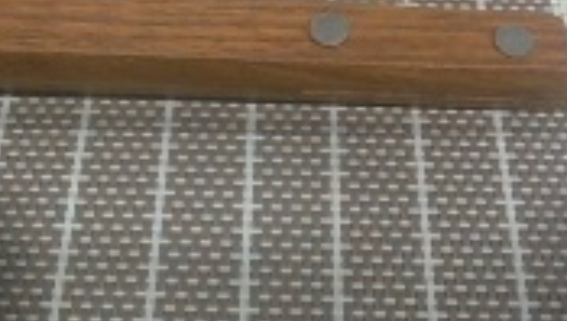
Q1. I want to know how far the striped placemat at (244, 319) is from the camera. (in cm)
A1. 9.6

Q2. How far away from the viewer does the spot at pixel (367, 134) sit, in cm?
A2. 11.0

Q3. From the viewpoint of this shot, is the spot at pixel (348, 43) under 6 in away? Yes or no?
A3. Yes

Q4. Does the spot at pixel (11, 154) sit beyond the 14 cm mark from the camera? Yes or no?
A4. No

